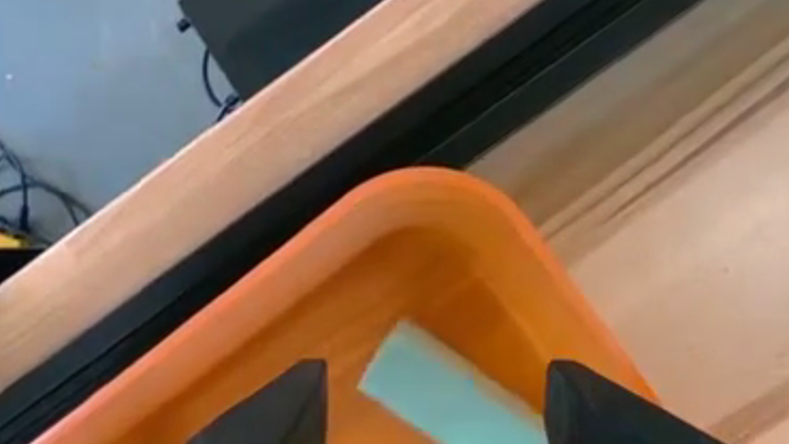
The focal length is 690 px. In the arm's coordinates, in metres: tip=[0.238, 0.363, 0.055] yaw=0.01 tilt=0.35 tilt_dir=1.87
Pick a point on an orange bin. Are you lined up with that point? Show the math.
Orange bin: pixel (425, 250)
Where the gripper would land: (451, 366)
Error right in the image ≈ -0.007 m
Error up in the image ≈ 0.025 m
Image right, in the arm's axes = (cos(yaw), sin(yaw)) = (cos(0.01), sin(0.01)) = (1.000, 0.010)
Image up, in the arm's axes = (-sin(yaw), cos(yaw)) = (-0.010, 1.000)
Move = error right × image right + error up × image up = -0.007 × (1.000, 0.010) + 0.025 × (-0.010, 1.000) = (-0.007, 0.025) m
Goal = tip + move = (0.238, 0.363) + (-0.007, 0.025) = (0.231, 0.388) m
Distance to move = √((-0.007)² + 0.025²) = 0.026 m
Lined up (within 0.02 m)? 0.026 ≥ 0.02, so no
